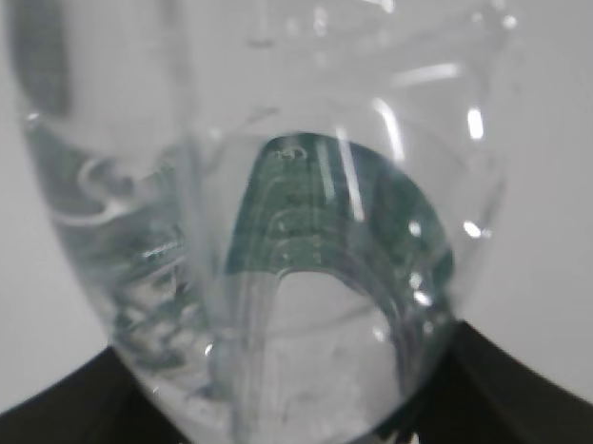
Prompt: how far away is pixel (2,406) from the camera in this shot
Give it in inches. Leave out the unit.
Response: 12.9

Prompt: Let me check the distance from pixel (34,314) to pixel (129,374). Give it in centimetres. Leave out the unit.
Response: 34.3

